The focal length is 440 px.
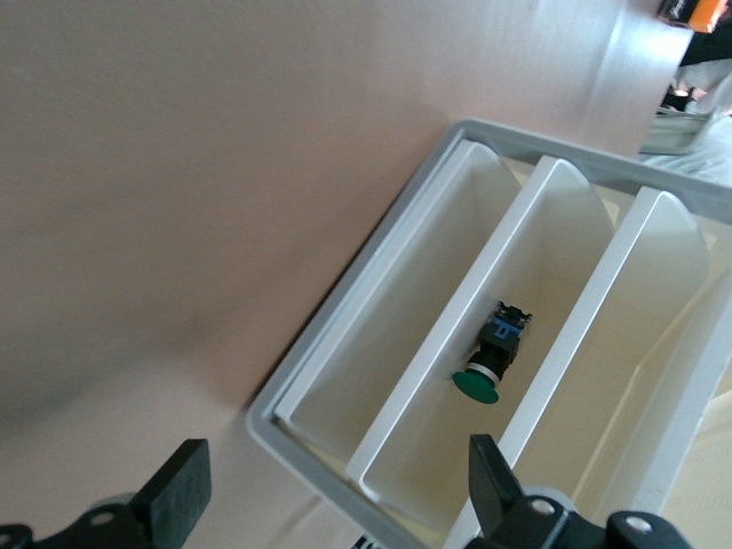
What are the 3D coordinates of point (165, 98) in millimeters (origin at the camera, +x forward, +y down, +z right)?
(170, -70, -79)

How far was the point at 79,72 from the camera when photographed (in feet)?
0.47

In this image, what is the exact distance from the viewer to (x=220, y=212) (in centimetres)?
21.4

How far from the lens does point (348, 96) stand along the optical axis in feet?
0.81

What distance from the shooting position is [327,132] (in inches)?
9.72

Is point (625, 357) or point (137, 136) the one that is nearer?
point (137, 136)

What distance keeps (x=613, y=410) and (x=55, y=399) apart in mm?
523

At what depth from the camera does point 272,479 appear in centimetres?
38.1

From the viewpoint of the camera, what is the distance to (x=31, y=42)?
0.13 m

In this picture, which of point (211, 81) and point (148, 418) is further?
point (148, 418)

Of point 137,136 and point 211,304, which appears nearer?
point 137,136

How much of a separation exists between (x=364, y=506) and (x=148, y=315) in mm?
161

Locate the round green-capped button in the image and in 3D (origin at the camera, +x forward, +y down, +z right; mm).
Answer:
(494, 350), at (357, 57, 101)

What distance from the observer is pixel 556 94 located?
1.687 ft

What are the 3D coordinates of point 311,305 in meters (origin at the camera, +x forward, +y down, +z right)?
(0.309, 0.018, -0.040)

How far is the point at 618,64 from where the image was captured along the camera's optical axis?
26.66 inches

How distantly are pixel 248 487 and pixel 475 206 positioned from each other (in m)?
0.30

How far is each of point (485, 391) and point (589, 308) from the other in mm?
124
